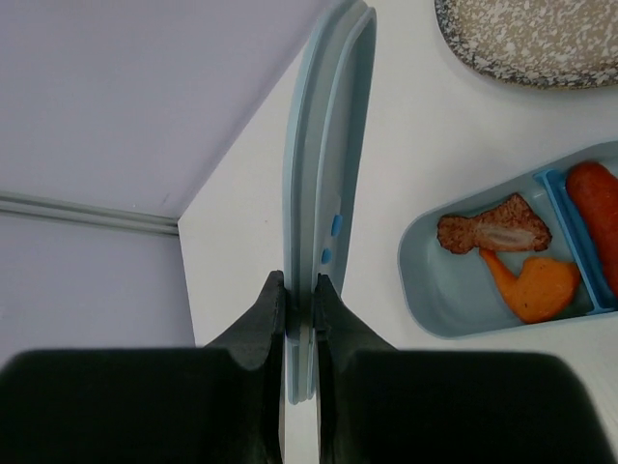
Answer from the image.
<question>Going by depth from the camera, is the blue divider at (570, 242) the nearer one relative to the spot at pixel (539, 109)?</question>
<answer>yes</answer>
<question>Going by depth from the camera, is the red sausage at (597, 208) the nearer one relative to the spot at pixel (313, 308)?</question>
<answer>no</answer>
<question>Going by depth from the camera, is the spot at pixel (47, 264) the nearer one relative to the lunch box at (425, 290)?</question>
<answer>no</answer>
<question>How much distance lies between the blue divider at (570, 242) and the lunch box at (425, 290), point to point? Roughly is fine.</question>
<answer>12 centimeters</answer>
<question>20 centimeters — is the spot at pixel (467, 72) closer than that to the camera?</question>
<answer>no</answer>
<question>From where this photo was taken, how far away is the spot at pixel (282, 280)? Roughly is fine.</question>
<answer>The depth is 13 centimeters.</answer>
